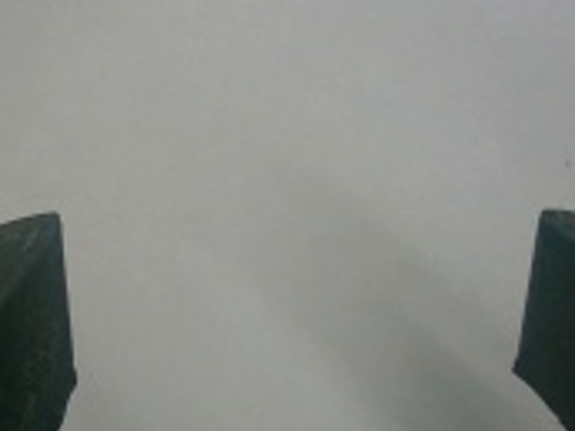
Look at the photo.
Need depth of the surface at [262, 419] from the camera. In inches, please. Round it.
approximately 6 inches
Please report the distance between the lens and the surface at [469, 345]. In inches, please. Round it.
approximately 6 inches
Tell me the distance from the camera to the surface at [392, 55]. In inches, please. Round it.
approximately 7 inches
What's the camera depth reading for the surface at [142, 419]? In inches, please. Round it.
approximately 6 inches
camera to the surface at [31, 148] distance pls
In inches, please. Round it.
approximately 8 inches
What depth does the camera see the surface at [118, 232] at? In inches, please. Round it.
approximately 7 inches
Is the surface at [503, 48] in excess of 4 inches from the lens?
yes
Quick check: how far is the surface at [142, 419] from the surface at [262, 419]? In inches, please. Round it.
approximately 1 inch
